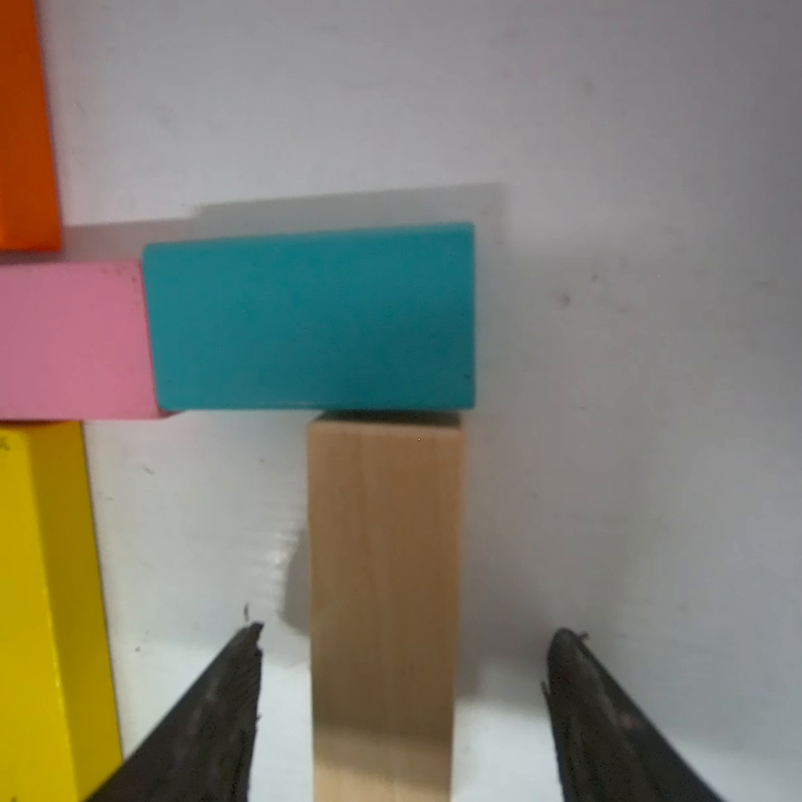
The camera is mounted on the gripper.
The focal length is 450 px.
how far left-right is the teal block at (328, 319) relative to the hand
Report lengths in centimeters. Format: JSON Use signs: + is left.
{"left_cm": 1.6}
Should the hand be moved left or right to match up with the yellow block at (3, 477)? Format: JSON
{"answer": "left"}
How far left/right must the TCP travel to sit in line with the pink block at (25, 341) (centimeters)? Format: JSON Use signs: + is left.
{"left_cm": 7.7}
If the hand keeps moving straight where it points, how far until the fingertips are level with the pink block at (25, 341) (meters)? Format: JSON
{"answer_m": 0.020}
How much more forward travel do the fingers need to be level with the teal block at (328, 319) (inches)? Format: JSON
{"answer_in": 0.5}
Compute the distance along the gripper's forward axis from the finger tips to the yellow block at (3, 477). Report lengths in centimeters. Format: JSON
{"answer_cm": 1.6}
